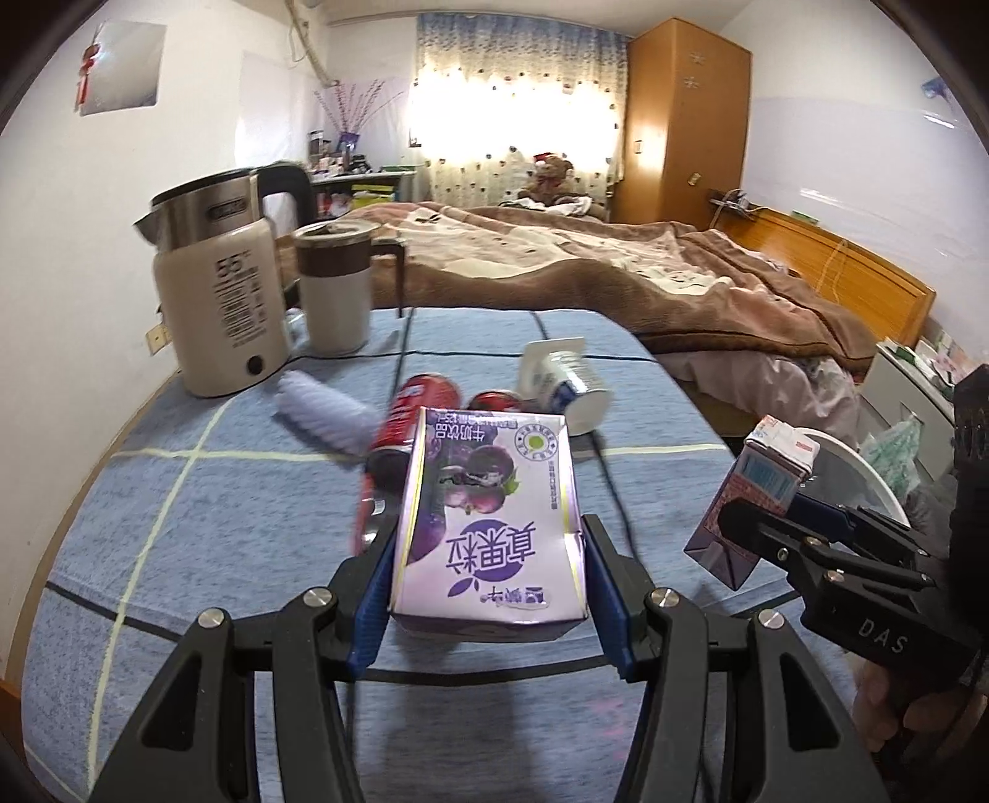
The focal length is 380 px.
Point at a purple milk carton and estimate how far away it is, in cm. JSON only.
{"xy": [488, 525], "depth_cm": 10.2}
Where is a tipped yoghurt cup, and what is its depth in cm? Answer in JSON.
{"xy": [566, 385], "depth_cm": 27.7}
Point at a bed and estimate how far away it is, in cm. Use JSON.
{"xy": [618, 278], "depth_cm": 66.4}
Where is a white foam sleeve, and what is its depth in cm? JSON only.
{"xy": [325, 410], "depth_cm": 26.7}
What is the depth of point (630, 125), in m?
1.860
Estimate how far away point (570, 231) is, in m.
1.619
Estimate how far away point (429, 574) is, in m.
0.091
